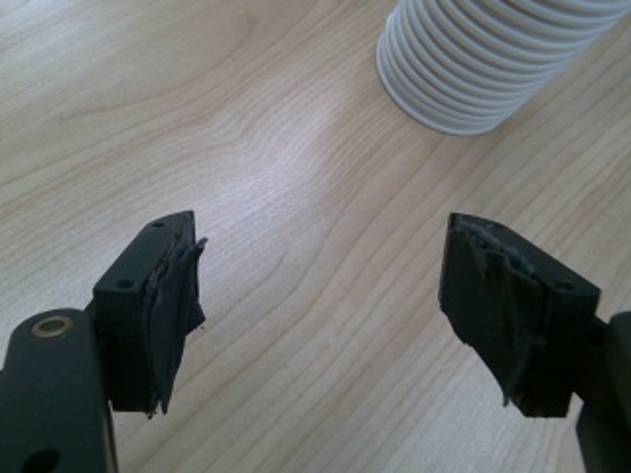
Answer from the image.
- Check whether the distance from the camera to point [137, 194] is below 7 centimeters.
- No
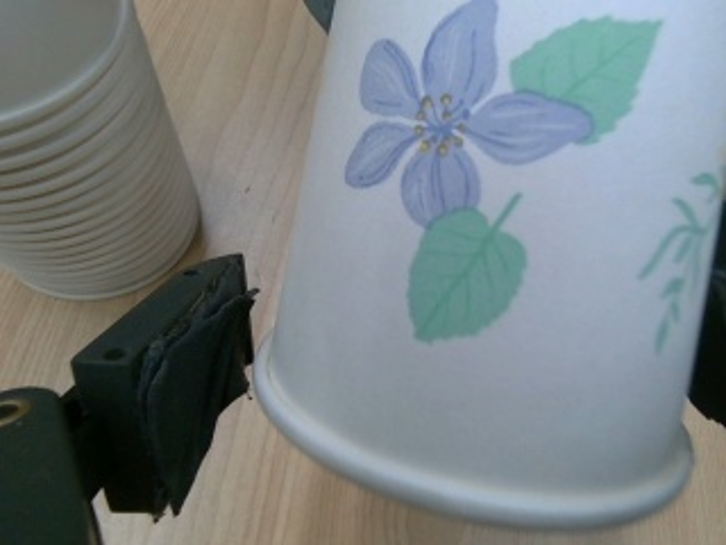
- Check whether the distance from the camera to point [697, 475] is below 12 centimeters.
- No
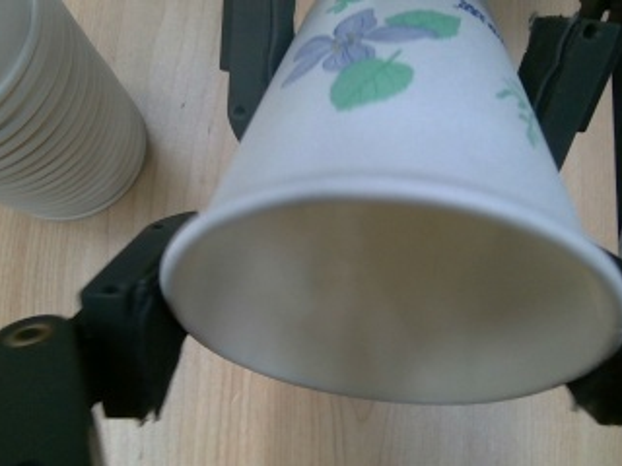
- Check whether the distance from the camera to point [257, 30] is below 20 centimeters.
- Yes
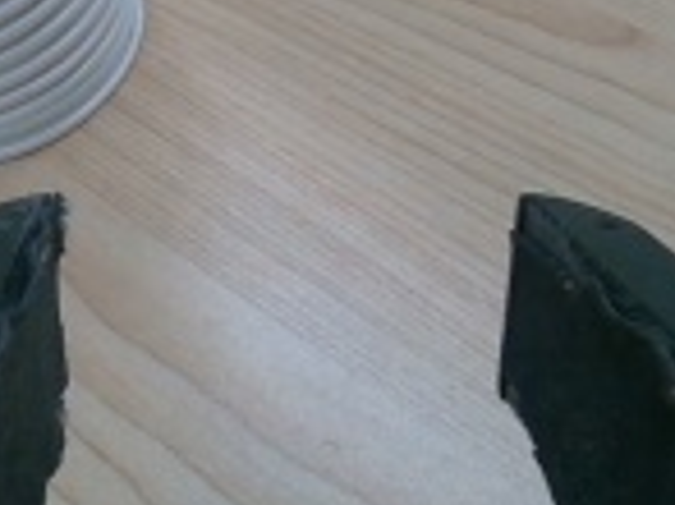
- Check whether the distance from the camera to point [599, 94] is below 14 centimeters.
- No
